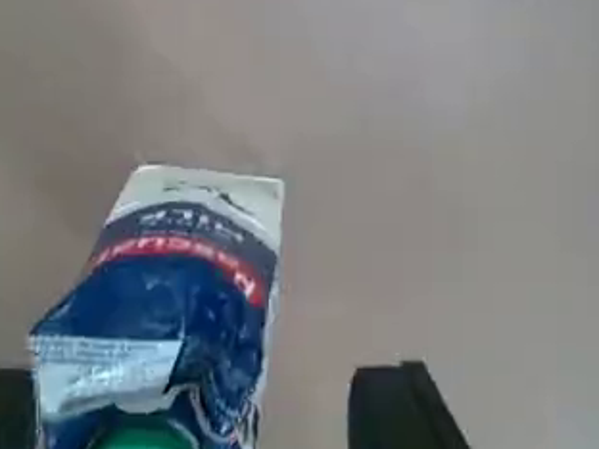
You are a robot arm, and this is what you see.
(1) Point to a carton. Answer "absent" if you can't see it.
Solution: column 160, row 350
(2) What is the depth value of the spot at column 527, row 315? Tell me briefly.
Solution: Around 40.3 cm.
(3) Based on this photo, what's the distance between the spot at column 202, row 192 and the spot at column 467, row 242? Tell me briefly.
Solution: About 16.0 cm apart.
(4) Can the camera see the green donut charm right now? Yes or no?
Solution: no
